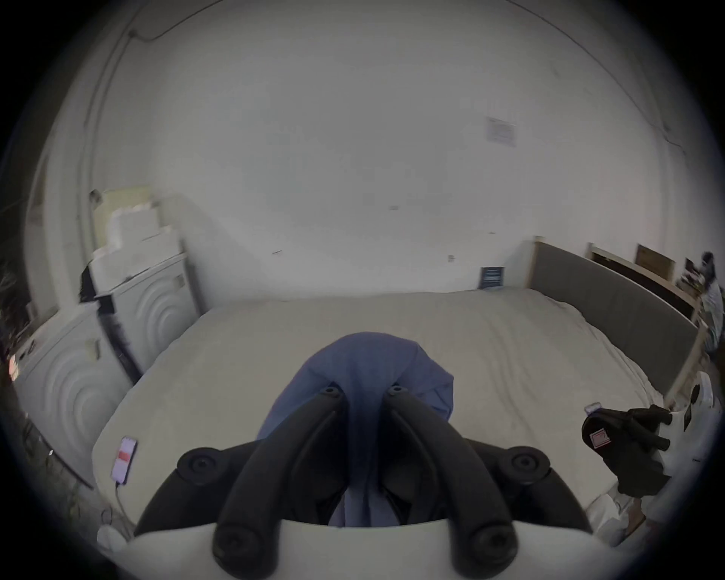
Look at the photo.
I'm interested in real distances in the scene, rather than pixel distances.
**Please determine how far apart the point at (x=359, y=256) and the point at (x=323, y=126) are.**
73.9 cm

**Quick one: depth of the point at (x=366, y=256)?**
115.1 cm

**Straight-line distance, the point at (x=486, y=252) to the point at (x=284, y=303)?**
120.6 cm

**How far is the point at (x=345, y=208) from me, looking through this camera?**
105.7 cm

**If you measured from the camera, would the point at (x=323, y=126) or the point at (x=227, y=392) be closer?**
the point at (x=227, y=392)

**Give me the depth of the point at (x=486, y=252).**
115.4 cm

